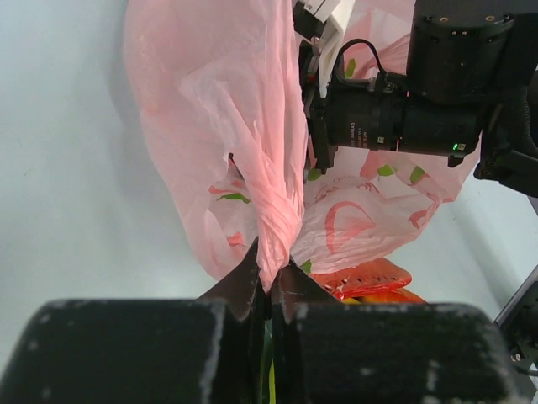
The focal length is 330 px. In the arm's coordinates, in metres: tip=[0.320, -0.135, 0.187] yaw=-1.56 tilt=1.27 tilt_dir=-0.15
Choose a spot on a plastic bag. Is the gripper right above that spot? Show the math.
Plastic bag: pixel (278, 211)
Going straight down, the gripper lands at: (265, 238)
Gap right in the image ≈ -0.011 m (measured parallel to the ground, though from here the point appears right of the landing spot)
Gap up in the image ≈ 0.001 m
Image right, in the arm's axes = (cos(yaw), sin(yaw)) = (cos(-1.56), sin(-1.56)) = (0.011, -1.000)
Image up, in the arm's axes = (-sin(yaw), cos(yaw)) = (1.000, 0.011)
Move = gap right × image right + gap up × image up = -0.011 × (0.011, -1.000) + 0.001 × (1.000, 0.011) = (0.001, 0.011) m
New position = tip + move = (0.320, -0.135) + (0.001, 0.011) = (0.321, -0.124) m
Length of the move = √(0.001² + 0.011²) = 0.011 m
Lined up (within 0.02 m)? 0.011 < 0.02, so yes
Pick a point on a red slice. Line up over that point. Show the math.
Red slice: pixel (361, 278)
Going straight down, the gripper lands at: (265, 238)
Gap right in the image ≈ 0.159 m
Gap up in the image ≈ 0.002 m
Image right, in the arm's axes = (cos(yaw), sin(yaw)) = (cos(-1.56), sin(-1.56)) = (0.011, -1.000)
Image up, in the arm's axes = (-sin(yaw), cos(yaw)) = (1.000, 0.011)
Move = gap right × image right + gap up × image up = 0.159 × (0.011, -1.000) + 0.002 × (1.000, 0.011) = (0.004, -0.159) m
New position = tip + move = (0.320, -0.135) + (0.004, -0.159) = (0.324, -0.294) m
Length of the move = √(0.004² + (-0.159)²) = 0.159 m
Already lined up (within 0.02 m)? 0.159 ≥ 0.02, so no
